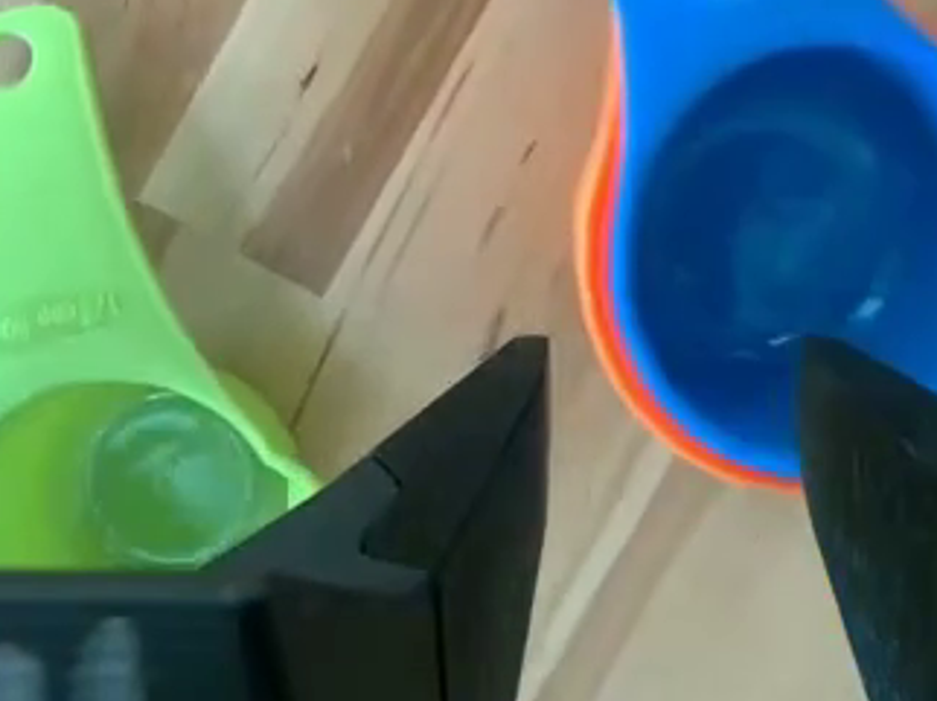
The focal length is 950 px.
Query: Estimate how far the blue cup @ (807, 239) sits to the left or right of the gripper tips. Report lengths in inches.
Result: right: 1.3 inches
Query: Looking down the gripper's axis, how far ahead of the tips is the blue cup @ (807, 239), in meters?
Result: 0.083 meters
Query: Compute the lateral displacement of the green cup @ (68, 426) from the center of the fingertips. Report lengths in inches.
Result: left: 4.5 inches
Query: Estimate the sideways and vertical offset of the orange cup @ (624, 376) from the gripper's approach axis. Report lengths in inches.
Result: left: 0.2 inches / down: 0.9 inches
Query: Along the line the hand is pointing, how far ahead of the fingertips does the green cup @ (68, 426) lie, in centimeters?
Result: 6.1 centimeters
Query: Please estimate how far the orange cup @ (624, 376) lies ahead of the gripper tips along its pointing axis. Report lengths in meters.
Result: 0.044 meters
